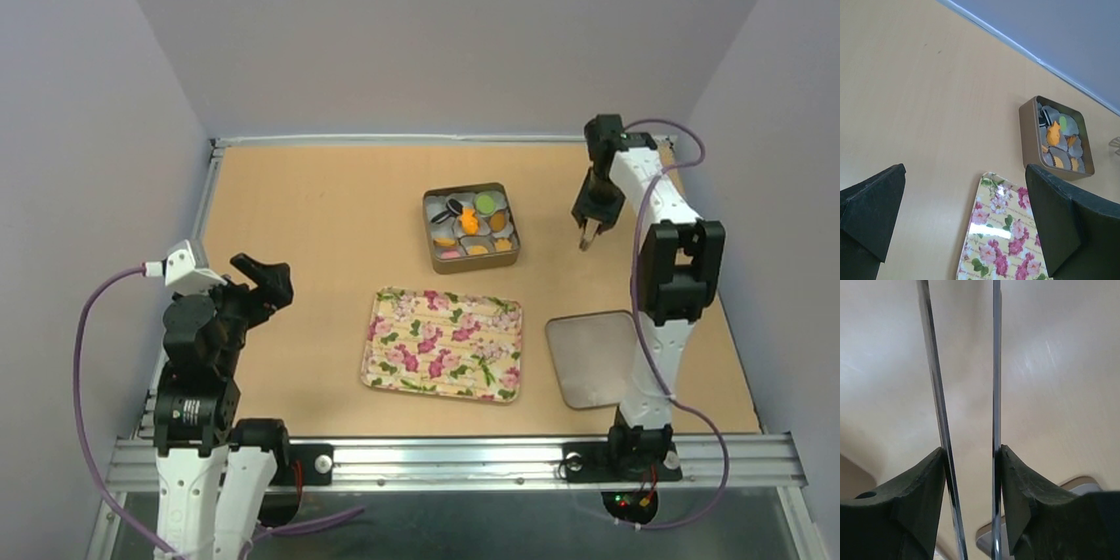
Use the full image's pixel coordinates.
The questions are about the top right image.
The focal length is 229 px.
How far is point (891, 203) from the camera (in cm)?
12.7
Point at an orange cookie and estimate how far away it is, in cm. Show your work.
Position in the image: (1053, 134)
Opposite edges: (1052, 146), (1055, 121)
Size in the image = sqrt((1055 - 1052)^2 + (146 - 121)^2) = 25 px
Actual size ≈ 6.6 cm
Depth = focal length * actual size / size in the image = 229 * 6.6 / 25 = 60.5 cm
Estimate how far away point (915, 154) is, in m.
0.403
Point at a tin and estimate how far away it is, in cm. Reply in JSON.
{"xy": [1030, 137], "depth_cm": 52.5}
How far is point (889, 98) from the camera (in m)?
0.414
